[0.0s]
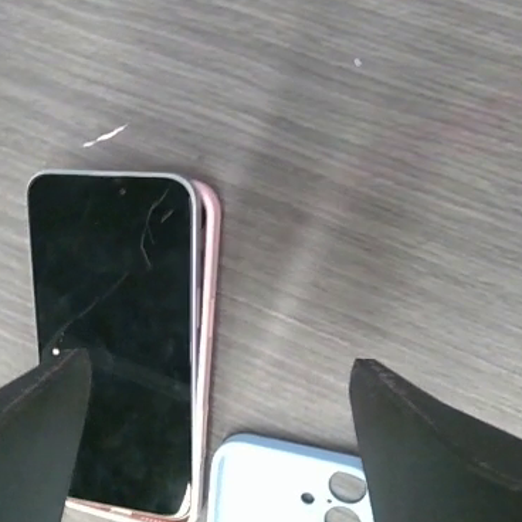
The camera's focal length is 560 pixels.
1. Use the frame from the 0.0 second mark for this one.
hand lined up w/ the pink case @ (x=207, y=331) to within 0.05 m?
No
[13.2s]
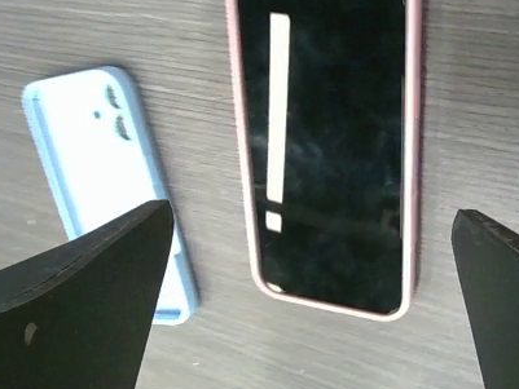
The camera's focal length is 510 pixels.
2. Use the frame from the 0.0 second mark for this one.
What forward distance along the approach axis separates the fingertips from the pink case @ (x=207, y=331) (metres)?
Projected onto the approach axis, the distance from the fingertips to the pink case @ (x=207, y=331) comes to 0.063 m.
